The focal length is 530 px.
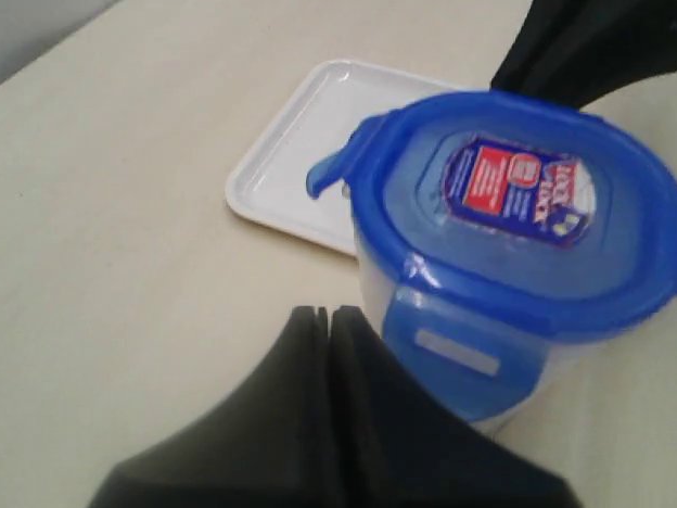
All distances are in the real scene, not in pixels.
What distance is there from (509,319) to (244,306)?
22.8cm

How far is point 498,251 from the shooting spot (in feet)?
0.441

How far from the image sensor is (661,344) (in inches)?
12.16

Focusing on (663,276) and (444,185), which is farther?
(444,185)

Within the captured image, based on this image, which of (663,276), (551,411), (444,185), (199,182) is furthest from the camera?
(199,182)

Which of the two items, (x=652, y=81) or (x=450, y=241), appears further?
(x=652, y=81)

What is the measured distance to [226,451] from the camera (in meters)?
0.062

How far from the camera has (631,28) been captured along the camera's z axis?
176mm

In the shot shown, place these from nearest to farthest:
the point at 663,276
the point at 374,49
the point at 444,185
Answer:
1. the point at 663,276
2. the point at 444,185
3. the point at 374,49

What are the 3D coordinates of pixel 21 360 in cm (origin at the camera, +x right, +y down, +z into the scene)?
(-18.3, 6.1, 31.3)

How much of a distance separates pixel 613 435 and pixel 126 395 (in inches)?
10.11

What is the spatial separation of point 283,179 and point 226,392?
162mm

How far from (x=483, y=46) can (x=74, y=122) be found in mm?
365

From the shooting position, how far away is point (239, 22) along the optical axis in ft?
1.723

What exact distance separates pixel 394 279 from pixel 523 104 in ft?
0.263

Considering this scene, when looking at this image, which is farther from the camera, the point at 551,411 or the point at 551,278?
the point at 551,411

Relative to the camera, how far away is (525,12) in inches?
20.42

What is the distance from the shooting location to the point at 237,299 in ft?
1.094

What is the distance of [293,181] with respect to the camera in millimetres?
390

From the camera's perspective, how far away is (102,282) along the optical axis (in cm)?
34.4

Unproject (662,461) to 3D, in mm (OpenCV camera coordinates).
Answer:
(160, 102, 272)

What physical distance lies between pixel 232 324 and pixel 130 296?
0.229ft

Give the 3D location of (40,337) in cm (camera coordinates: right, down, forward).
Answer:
(-17.7, 4.9, 32.2)
